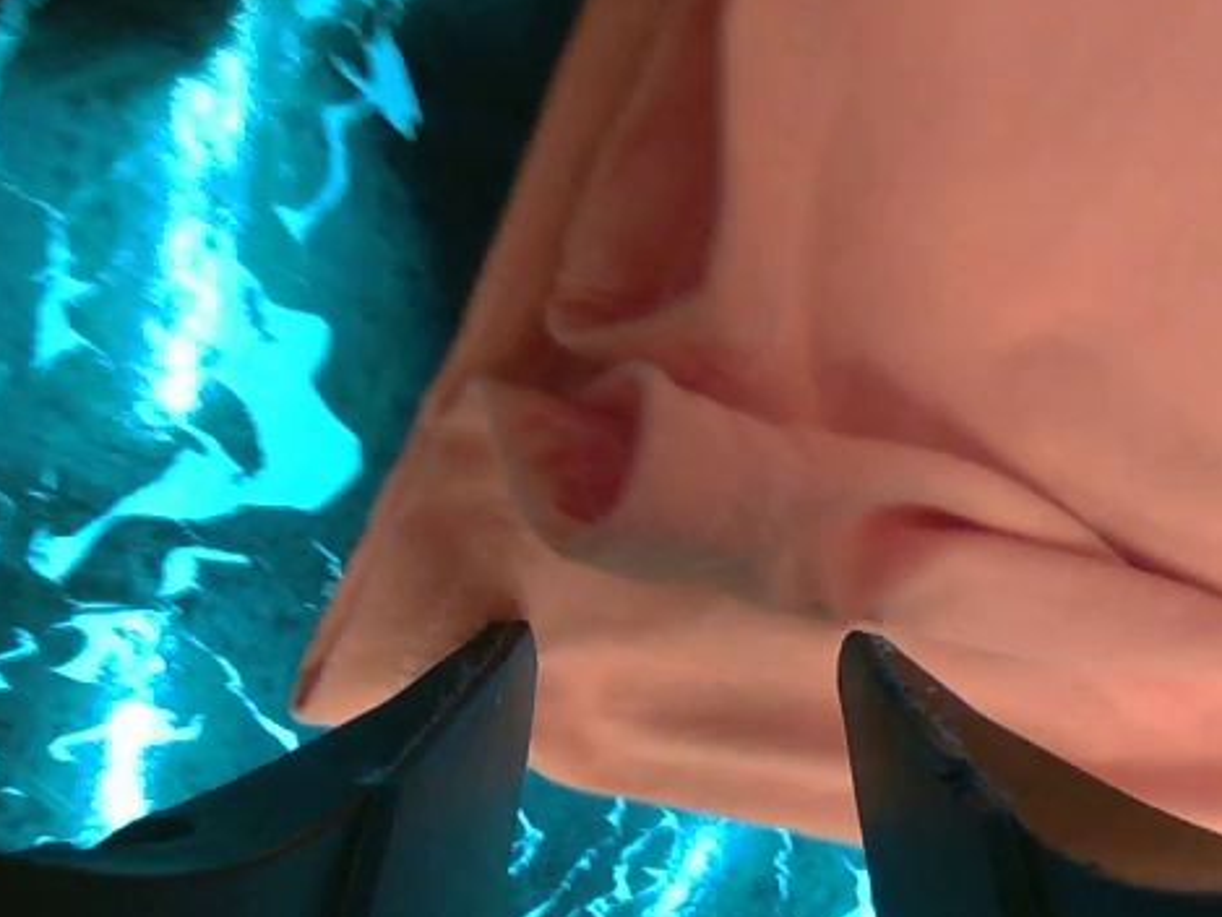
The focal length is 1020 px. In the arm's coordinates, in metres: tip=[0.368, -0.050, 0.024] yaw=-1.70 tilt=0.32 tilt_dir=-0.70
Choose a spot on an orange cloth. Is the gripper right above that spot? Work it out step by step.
Orange cloth: pixel (1017, 293)
Going straight down, the gripper lands at: (680, 632)
Error right in the picture ≈ 0.046 m
Error up in the picture ≈ 0.050 m
Picture right, in the arm's axes = (cos(yaw), sin(yaw)) = (cos(-1.70), sin(-1.70)) = (-0.129, -0.992)
Picture up, in the arm's axes = (-sin(yaw), cos(yaw)) = (0.992, -0.129)
Move = error right × picture right + error up × picture up = 0.046 × (-0.129, -0.992) + 0.050 × (0.992, -0.129) = (0.044, -0.052) m
New position = tip + move = (0.368, -0.050) + (0.044, -0.052) = (0.412, -0.102) m
Length of the move = √(0.044² + (-0.052)²) = 0.068 m
Lined up (within 0.02 m)? 0.068 ≥ 0.02, so no
